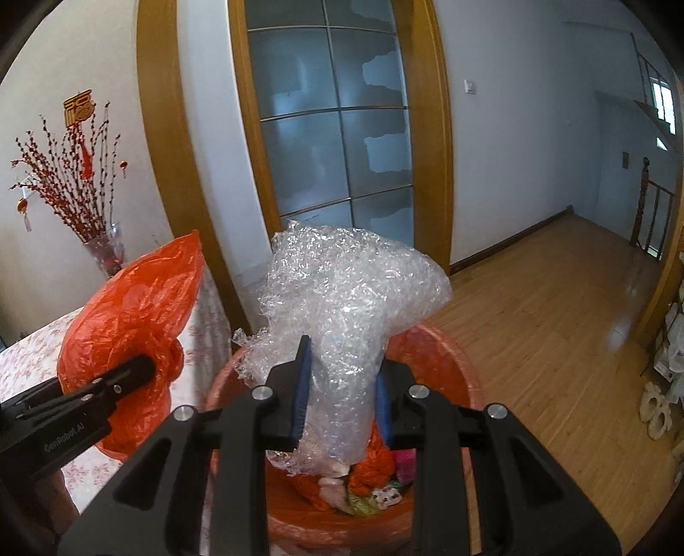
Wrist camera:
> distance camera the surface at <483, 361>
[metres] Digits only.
1.05
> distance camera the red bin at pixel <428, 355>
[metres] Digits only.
0.29
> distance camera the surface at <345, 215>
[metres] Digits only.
1.47
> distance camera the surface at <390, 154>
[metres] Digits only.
1.41
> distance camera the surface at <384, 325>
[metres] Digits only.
0.11
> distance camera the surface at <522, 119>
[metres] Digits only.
1.36
